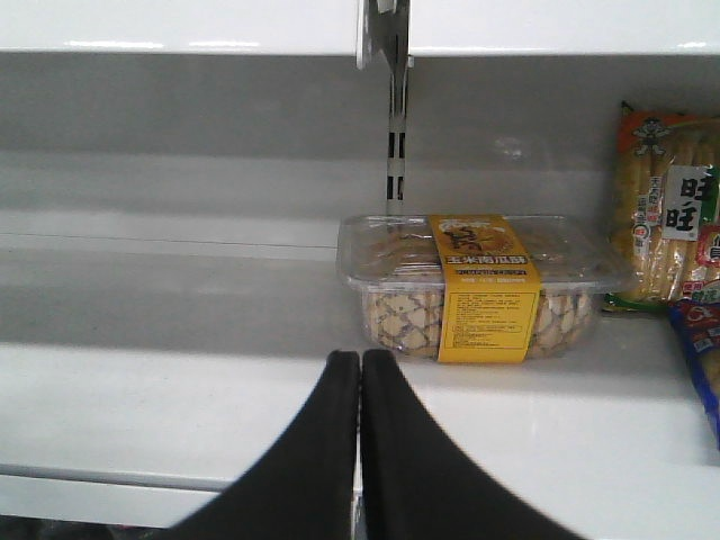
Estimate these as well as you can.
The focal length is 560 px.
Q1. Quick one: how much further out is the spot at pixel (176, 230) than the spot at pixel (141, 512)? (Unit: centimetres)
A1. 32.2 cm

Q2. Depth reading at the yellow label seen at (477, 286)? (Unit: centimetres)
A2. 42.7 cm

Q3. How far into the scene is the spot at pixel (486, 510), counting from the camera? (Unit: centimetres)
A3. 6.3 cm

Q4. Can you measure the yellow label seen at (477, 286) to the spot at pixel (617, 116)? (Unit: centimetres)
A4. 27.6 cm

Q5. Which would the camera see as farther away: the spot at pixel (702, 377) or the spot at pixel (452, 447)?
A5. The spot at pixel (702, 377)

